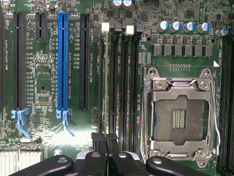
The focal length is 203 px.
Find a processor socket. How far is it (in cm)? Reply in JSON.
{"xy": [181, 116], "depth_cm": 20.5}
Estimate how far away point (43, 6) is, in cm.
19.5
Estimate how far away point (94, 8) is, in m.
0.197
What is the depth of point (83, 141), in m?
0.203
